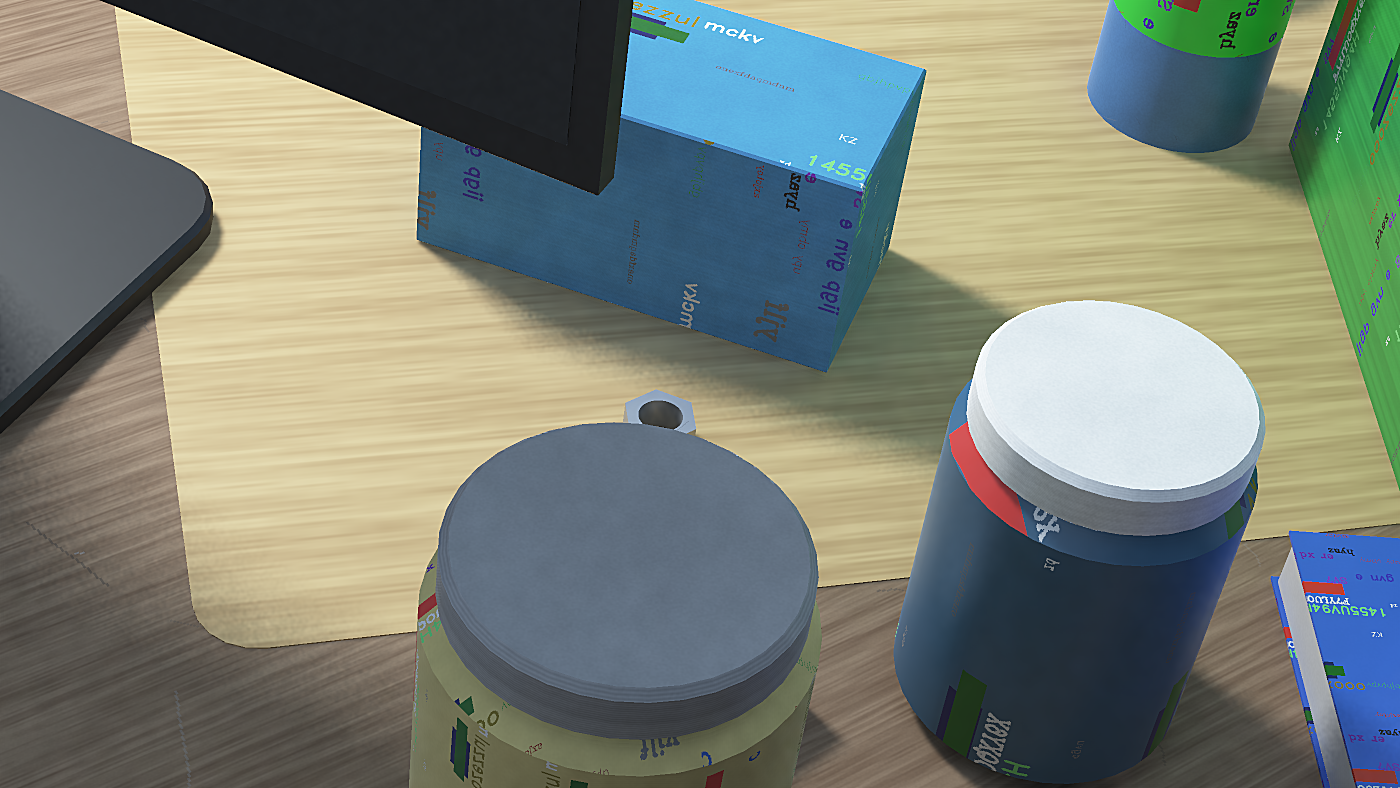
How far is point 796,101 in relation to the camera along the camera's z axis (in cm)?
71.2

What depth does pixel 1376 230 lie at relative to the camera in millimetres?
755

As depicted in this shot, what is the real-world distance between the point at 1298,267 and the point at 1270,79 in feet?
0.352

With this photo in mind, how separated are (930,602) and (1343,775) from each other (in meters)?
0.118

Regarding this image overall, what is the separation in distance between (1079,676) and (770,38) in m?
0.238

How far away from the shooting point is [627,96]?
0.704m

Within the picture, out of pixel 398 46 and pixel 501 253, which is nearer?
pixel 398 46

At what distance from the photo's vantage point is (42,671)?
0.616m

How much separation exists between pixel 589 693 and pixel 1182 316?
1.202 feet

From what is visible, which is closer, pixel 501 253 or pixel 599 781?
pixel 599 781

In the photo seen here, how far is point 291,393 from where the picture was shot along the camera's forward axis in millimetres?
700

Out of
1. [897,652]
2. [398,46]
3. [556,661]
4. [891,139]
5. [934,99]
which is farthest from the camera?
[934,99]

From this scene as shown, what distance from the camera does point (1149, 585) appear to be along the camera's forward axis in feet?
1.869

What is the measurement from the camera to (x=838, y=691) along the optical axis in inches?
25.24

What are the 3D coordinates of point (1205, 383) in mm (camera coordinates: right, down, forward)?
(121, -3, 584)

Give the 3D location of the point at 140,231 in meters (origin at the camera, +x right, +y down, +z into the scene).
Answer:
(-0.168, -0.049, 0.729)

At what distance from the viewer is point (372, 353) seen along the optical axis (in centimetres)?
71.6

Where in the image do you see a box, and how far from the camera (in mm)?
[708, 184], 702 mm
